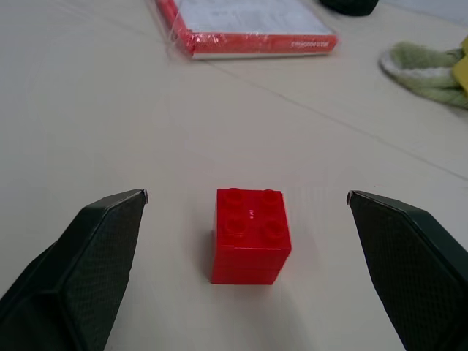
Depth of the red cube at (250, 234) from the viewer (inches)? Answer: 4.9 in.
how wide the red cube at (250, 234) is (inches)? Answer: 1.3 in.
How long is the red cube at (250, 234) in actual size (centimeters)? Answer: 4.6 cm.
